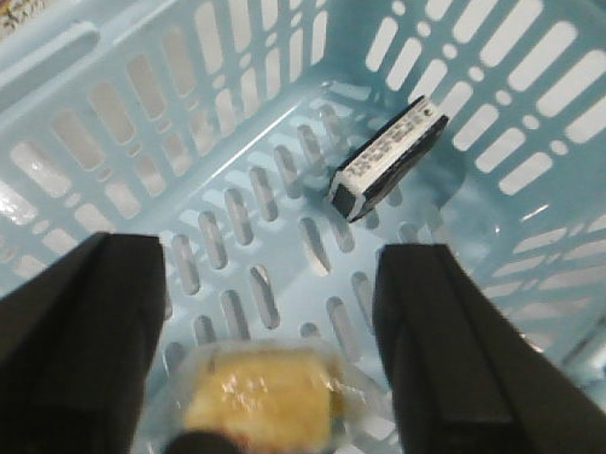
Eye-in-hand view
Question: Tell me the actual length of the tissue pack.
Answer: 8.4cm.

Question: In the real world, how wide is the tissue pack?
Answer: The tissue pack: about 3.0cm.

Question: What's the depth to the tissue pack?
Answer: I'd estimate 33.8cm.

